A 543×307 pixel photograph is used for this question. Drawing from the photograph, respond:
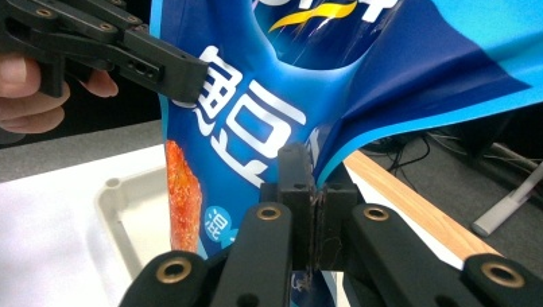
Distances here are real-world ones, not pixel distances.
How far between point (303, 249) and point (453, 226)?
0.415 meters

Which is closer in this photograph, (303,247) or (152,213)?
(303,247)

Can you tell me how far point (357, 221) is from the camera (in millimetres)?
70

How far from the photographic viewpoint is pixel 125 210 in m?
0.327

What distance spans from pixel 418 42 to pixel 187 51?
0.374 ft

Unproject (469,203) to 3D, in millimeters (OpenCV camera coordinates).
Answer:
(943, 241, 1370)

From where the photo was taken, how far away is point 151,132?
4.919 ft

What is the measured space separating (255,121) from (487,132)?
165.7 centimetres

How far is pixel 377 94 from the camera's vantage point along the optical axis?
0.079 m

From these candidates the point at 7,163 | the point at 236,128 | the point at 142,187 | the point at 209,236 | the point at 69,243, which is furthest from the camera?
the point at 7,163

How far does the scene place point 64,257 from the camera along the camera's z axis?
281mm

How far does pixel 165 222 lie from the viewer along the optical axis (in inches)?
12.79

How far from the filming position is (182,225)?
0.560 ft

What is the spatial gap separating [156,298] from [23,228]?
345 millimetres

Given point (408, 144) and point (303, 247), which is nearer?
point (303, 247)

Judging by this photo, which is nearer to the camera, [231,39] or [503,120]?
[231,39]

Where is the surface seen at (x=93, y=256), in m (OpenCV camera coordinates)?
(-0.173, 0.100, 0.285)

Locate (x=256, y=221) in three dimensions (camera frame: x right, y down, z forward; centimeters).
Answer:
(-0.3, 1.6, 6.8)

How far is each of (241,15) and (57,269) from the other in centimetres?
28.6

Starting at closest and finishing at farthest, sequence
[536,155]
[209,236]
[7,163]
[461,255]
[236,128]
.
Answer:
[236,128] < [209,236] < [461,255] < [7,163] < [536,155]

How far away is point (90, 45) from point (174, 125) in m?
0.053

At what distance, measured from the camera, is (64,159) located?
1.269 metres

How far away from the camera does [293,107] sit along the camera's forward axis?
11.2cm
